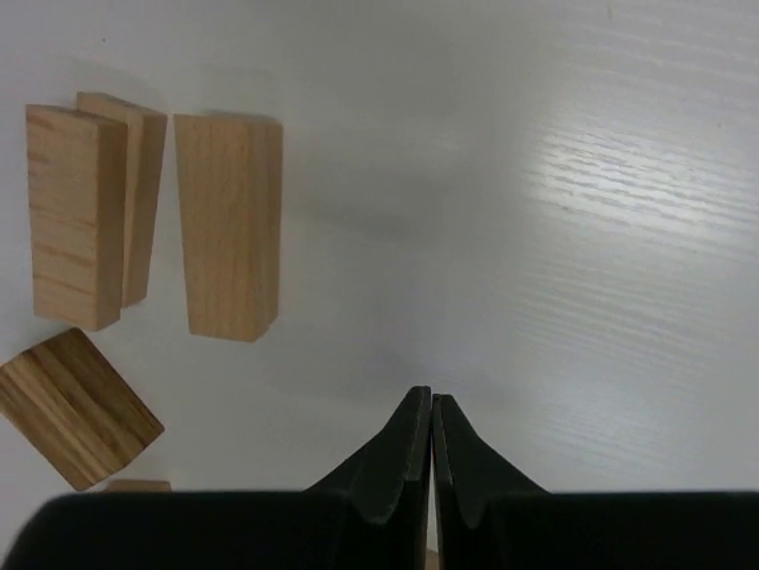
How long is the grain-faced block @ column 75, row 147, measured along its longest visible side?
0.074m

